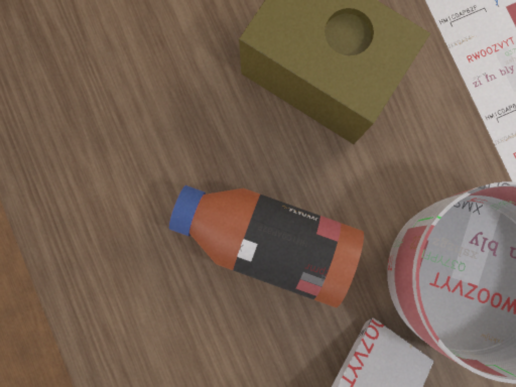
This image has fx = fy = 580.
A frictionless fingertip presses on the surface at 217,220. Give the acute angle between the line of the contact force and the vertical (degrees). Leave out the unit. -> 29
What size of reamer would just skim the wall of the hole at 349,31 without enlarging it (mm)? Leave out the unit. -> 29
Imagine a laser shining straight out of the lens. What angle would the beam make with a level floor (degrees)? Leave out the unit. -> 84
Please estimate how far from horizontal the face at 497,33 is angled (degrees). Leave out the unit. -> 0
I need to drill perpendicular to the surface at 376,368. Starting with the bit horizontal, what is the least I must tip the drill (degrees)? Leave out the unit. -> 64
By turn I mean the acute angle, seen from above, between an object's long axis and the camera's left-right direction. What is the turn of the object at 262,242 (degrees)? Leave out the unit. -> 20
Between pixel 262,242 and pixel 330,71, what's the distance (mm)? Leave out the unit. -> 108
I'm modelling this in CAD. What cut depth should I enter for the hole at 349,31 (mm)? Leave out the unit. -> 8
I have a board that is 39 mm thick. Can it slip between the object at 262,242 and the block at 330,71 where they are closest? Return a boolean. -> true
